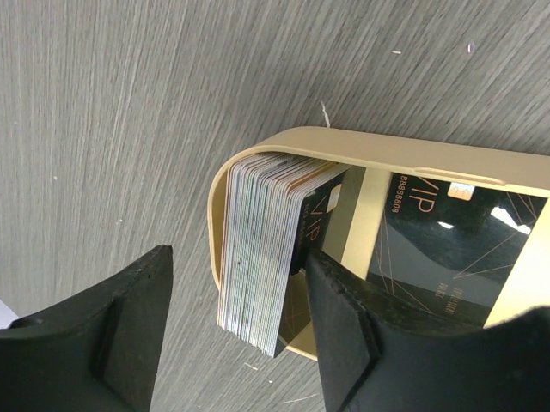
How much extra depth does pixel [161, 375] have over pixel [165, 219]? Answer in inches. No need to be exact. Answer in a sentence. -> Pixel [161, 375] is 4 inches farther back.
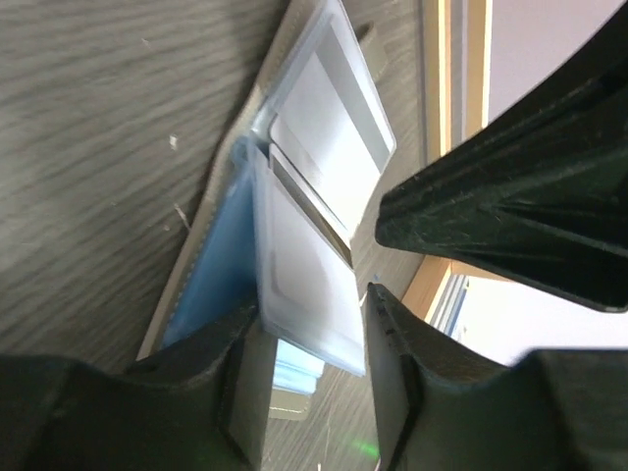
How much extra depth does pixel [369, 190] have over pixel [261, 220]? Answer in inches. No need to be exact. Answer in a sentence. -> Pixel [369, 190] is 4 inches farther back.
